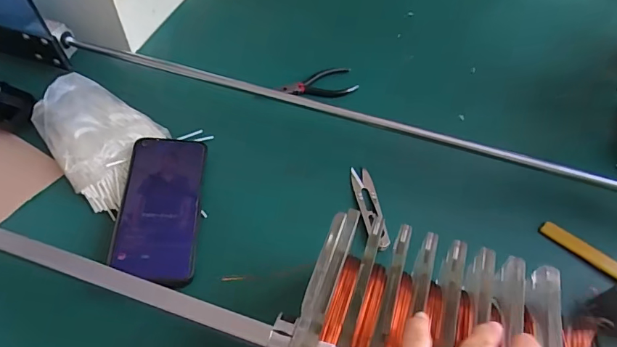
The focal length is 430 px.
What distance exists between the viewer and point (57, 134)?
47.0cm

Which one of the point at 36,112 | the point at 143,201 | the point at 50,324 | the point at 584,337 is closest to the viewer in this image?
the point at 584,337

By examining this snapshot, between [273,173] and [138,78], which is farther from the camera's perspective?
[138,78]

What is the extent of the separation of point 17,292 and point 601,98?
0.71 m

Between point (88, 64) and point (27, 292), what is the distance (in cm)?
31.1

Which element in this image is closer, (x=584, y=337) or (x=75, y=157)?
(x=584, y=337)

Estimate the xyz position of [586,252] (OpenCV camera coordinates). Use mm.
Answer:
(269, 76, 414)

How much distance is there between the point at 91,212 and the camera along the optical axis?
441 mm

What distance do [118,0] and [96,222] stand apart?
0.953 ft

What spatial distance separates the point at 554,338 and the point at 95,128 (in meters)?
0.47

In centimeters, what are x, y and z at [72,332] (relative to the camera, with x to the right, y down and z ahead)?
(-19.7, 13.2, 35.8)

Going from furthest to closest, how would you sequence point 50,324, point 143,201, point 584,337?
point 143,201 > point 50,324 > point 584,337

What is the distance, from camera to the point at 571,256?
0.42 m

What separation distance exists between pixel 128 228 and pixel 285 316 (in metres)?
0.19

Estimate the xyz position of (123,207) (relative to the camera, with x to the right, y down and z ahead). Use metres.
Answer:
(-0.180, 0.034, 0.418)

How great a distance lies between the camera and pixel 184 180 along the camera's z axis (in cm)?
44.3

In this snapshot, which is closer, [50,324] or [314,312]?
[314,312]

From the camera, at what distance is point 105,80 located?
0.55 m

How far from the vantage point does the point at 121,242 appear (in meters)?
0.40

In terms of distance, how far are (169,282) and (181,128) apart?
198 mm

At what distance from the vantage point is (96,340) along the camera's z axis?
35.4cm

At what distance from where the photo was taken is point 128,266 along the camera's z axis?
388 millimetres
